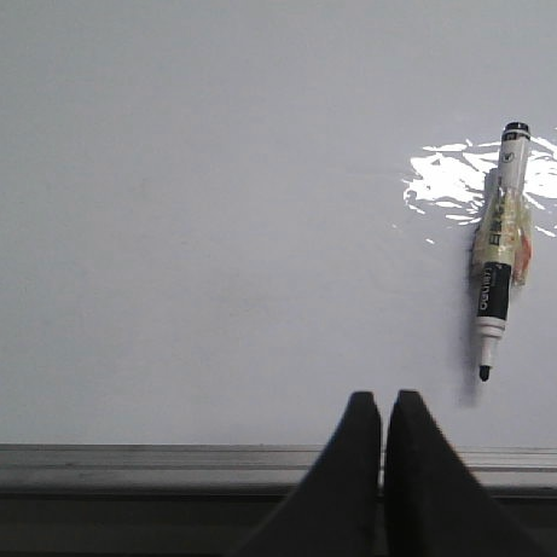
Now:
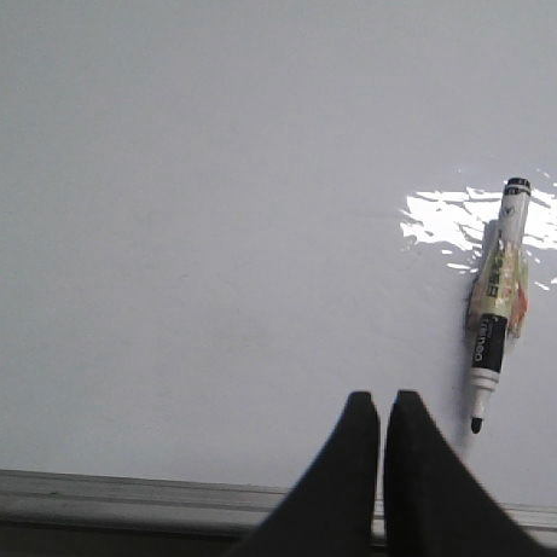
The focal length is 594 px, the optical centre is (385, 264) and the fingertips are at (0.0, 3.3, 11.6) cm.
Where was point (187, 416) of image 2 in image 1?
[196, 381]
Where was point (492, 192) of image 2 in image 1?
[491, 142]
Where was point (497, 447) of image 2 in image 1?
[507, 393]
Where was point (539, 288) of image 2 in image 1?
[543, 234]
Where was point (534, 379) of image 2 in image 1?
[542, 325]
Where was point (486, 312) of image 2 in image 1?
[489, 260]
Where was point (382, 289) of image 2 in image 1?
[382, 245]
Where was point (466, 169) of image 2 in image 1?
[464, 121]
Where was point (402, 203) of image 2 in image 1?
[400, 159]
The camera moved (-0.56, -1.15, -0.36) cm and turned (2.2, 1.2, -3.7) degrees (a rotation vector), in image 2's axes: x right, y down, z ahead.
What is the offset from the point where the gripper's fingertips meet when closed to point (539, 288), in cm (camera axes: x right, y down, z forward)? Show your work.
In image 1: (543, 234)
Lens distortion: small
Corrected for the turn = (543, 234) rotated by (-2.2, -1.2, 3.7) degrees = (530, 267)
Shift in y = 267 − 288 = -21 px
Pixels from centre = 267 − 264 = 3 px
Depth = (focal length × move down − pixels from centre × move ahead) ÷ shift = (594 × (-1.15) − 3 × (-0.36)) ÷ (-21) = (-683.1 − (-1.08)) ÷ (-21) = -682.02 ÷ (-21) = 32.5 cm
Right of the camera = (x − centre x) × depth ÷ focal length = (539 − 385) × 32.5 ÷ 594 = 8.4 cm
Down from the camera = (y − centre y) × depth ÷ focal length = (288 − 264) × 32.5 ÷ 594 = 1.3 cm
From the fingertips = (right, down, depth) − fingertips = (8.4, 1.3, 32.5) − (0.0, 3.3, 11.6) = (8.4, -2.0, 20.9) cm
Between the fingers? no
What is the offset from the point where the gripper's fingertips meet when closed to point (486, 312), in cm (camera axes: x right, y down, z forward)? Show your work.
In image 1: (489, 260)
Lens distortion: small
Corrected for the turn = (489, 260) rotated by (-2.2, -1.2, 3.7) degrees = (476, 289)
Shift in y = 289 − 312 = -23 px
Pixels from centre = 289 − 264 = 25 px
Depth = (focal length × move down − pixels from centre × move ahead) ÷ shift = (594 × (-1.15) − 25 × (-0.36)) ÷ (-23) = (-683.1 − (-9)) ÷ (-23) = -674.1 ÷ (-23) = 29.3 cm
Right of the camera = (x − centre x) × depth ÷ focal length = (486 − 385) × 29.3 ÷ 594 = 5.0 cm
Down from the camera = (y − centre y) × depth ÷ focal length = (312 − 264) × 29.3 ÷ 594 = 2.4 cm
From the fingertips = (right, down, depth) − fingertips = (5.0, 2.4, 29.3) − (0.0, 3.3, 11.6) = (5.0, -0.9, 17.7) cm
Between the fingers? no
